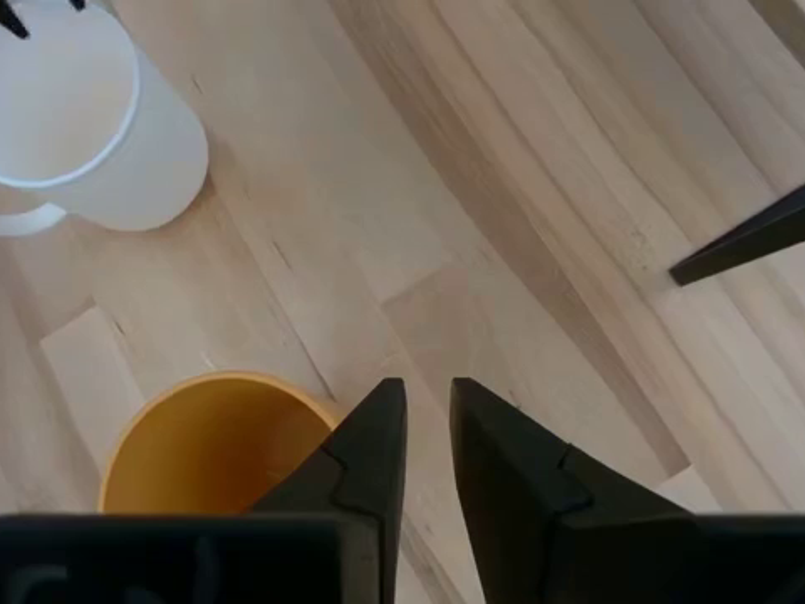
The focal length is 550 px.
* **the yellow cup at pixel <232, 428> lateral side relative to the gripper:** Left.
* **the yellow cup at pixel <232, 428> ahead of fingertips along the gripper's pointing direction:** 4 inches.
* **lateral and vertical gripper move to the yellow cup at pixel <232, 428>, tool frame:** Left 3 inches; down 3 inches.
